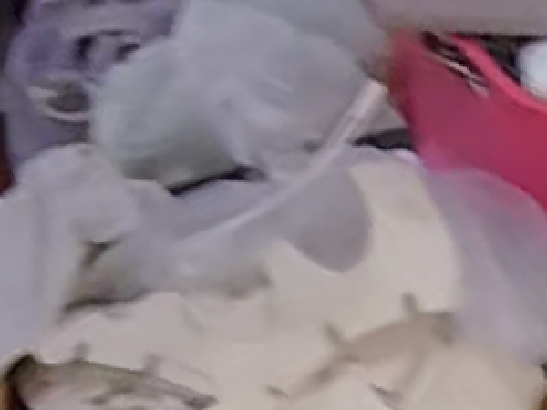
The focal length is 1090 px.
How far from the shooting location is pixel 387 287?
1.658ft

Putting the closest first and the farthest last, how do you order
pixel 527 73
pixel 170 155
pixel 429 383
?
pixel 429 383, pixel 527 73, pixel 170 155

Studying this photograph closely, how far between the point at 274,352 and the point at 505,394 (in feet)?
0.368

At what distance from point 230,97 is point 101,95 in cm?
9.5

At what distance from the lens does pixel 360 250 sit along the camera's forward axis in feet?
1.696

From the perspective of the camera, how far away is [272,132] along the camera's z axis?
2.296 ft

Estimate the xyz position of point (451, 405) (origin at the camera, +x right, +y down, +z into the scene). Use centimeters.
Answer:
(8.4, 9.5, 50.9)

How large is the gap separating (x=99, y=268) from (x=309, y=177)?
117 millimetres

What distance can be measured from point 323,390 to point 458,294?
3.13 inches

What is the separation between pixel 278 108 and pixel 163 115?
7.2 centimetres

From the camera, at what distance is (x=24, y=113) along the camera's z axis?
1.132m

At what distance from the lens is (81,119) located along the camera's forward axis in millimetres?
734

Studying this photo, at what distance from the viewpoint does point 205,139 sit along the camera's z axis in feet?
2.282

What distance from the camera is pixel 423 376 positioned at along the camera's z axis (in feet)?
1.690

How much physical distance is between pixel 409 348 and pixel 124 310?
145 millimetres

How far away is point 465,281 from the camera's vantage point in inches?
20.52

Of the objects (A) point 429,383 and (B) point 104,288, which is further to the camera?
(B) point 104,288

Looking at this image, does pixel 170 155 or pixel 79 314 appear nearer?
pixel 79 314

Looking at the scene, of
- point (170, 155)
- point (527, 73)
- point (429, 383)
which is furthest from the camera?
point (170, 155)

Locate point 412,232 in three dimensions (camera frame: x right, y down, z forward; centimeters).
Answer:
(6.7, 1.3, 51.6)

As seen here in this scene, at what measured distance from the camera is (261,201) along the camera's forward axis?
0.565m

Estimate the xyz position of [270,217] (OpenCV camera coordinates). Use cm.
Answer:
(-0.1, 0.7, 55.4)
